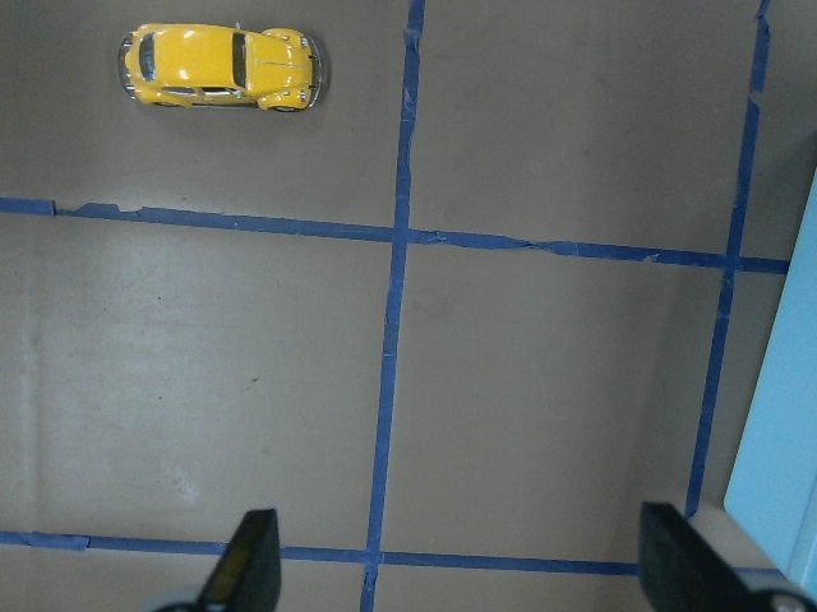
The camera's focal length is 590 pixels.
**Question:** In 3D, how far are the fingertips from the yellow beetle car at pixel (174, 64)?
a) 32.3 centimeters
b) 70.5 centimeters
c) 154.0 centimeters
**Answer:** a)

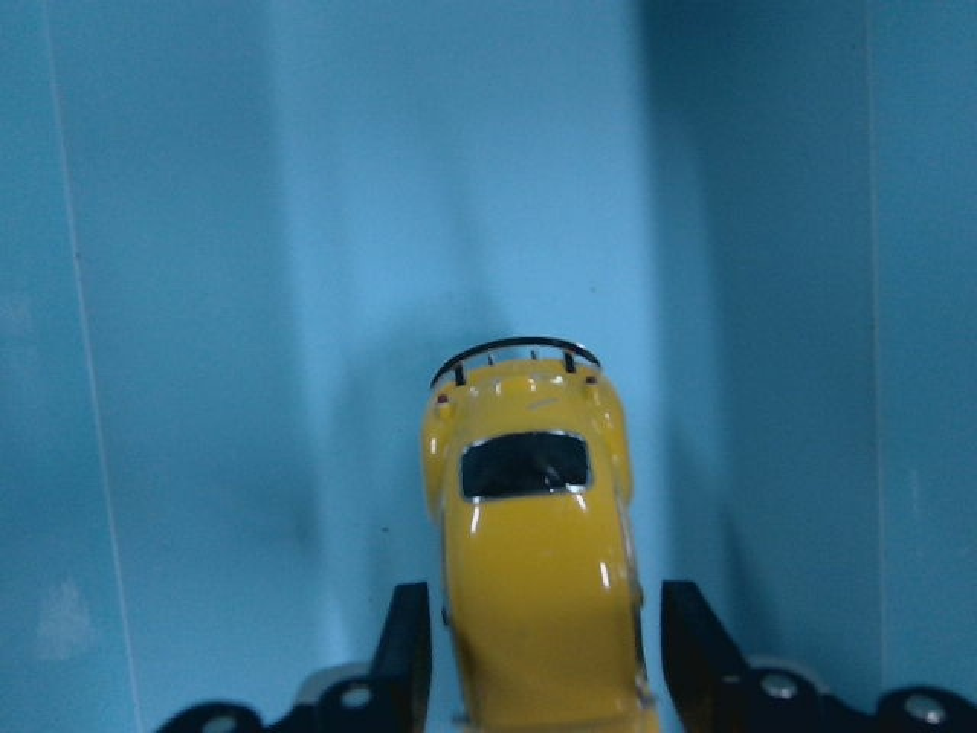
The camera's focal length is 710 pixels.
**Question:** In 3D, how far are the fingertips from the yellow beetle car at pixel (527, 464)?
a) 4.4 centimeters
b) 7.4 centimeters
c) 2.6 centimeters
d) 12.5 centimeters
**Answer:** a)

